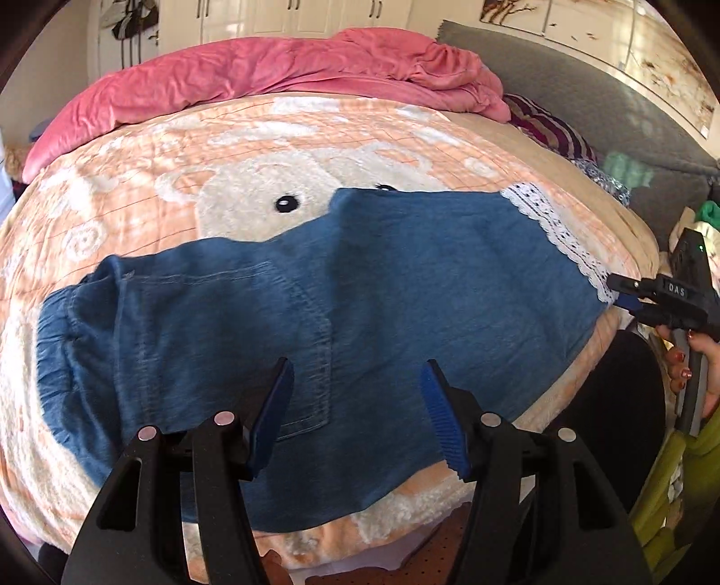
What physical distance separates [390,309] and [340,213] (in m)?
0.088

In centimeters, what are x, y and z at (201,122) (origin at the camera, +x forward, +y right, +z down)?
(39.6, -30.3, -34.1)

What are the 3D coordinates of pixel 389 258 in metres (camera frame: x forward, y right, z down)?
(0.189, 0.022, -0.026)

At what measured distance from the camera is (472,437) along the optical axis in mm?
67

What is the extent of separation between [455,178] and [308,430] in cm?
37.1

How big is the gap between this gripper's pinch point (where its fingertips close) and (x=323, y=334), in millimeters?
27

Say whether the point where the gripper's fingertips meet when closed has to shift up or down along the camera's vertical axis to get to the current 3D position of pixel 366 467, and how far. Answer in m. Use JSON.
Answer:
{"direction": "down", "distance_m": 0.047}

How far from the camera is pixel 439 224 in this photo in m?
0.227

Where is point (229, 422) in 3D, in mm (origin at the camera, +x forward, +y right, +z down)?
(69, -37, 37)

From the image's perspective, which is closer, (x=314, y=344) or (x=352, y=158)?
(x=314, y=344)

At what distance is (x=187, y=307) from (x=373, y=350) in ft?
0.339

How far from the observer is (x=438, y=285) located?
184 mm

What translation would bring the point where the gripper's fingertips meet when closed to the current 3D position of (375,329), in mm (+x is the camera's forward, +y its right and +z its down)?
(24, 10, -16)

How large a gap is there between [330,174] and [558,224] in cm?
29.4

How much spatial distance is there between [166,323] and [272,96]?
734 mm

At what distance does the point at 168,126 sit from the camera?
38.3 cm

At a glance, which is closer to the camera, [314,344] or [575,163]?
[314,344]

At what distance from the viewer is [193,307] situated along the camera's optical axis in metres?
0.129

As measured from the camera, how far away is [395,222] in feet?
0.707

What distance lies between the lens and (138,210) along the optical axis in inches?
8.61

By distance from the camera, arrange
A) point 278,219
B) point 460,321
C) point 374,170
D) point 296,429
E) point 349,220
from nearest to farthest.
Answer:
1. point 296,429
2. point 460,321
3. point 349,220
4. point 278,219
5. point 374,170

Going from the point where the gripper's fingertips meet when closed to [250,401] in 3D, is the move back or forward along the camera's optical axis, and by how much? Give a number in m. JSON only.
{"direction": "back", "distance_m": 0.051}

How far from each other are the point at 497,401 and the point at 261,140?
428mm

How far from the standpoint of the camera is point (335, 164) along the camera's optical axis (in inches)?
12.69

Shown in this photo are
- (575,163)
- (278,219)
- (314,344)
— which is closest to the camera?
(314,344)

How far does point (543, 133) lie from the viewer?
83.4cm

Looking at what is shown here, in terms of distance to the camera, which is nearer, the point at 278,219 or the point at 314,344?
the point at 314,344
